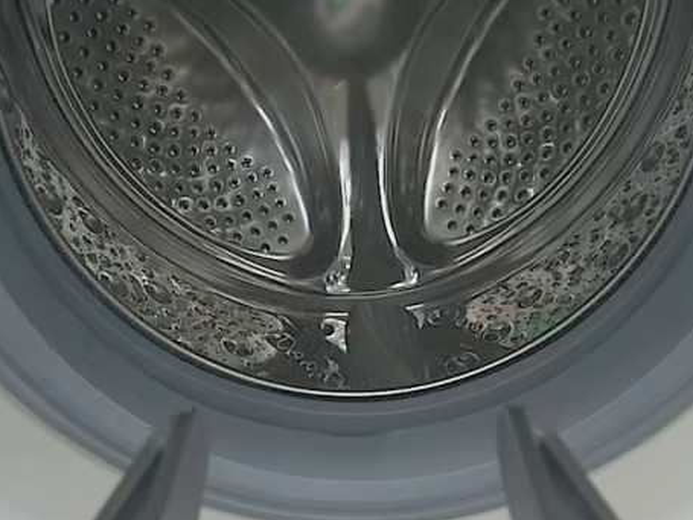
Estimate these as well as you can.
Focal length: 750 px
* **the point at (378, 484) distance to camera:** 330 millimeters.
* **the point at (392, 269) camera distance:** 665 millimeters.
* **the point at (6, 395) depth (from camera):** 296 millimeters.
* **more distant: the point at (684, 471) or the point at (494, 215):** The point at (494, 215).
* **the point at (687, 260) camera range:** 296 millimeters.
